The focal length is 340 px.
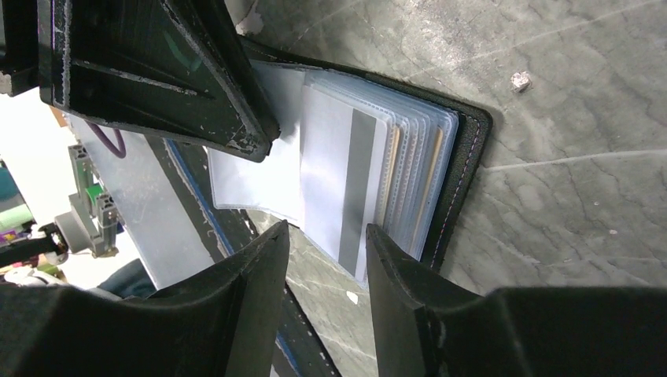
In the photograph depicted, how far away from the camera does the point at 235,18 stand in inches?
7.92

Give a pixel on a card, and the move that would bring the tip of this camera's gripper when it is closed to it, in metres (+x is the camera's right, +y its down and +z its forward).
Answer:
(346, 184), offset (0.009, -0.020, 0.004)

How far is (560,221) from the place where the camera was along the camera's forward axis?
0.117 meters

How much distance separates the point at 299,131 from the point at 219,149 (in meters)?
0.039

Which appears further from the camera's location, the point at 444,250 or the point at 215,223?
the point at 215,223

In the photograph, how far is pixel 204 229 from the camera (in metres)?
0.355

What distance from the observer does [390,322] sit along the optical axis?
75mm

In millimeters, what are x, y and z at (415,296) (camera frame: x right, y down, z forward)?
(15, 22, 69)

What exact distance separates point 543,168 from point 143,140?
414 millimetres

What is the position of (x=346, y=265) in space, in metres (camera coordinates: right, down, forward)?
(0.004, 0.040, 0.175)

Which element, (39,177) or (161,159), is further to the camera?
(39,177)

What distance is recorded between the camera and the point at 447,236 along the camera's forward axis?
0.488 feet

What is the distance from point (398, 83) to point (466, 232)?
6.9 cm

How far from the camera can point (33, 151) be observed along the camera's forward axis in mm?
2214

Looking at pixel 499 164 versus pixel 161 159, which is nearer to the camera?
pixel 499 164

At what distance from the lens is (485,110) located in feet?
0.397

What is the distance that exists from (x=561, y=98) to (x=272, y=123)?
0.121 metres

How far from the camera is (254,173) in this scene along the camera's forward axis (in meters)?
0.205
